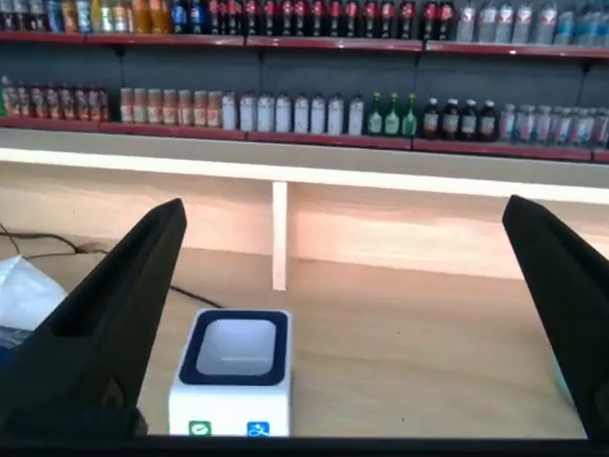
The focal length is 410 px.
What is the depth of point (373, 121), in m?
1.957
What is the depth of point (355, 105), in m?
1.961
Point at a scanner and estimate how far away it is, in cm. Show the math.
Position in the image: (234, 380)
Opposite edges: (176, 372), (289, 372)
Size in the image = 289 - 176 = 113 px
Real size ≈ 7.6 cm
Distance from the camera = focal length * real size / size in the image = 410 * 7.6 / 113 = 27.6 cm
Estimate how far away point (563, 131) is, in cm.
175.3
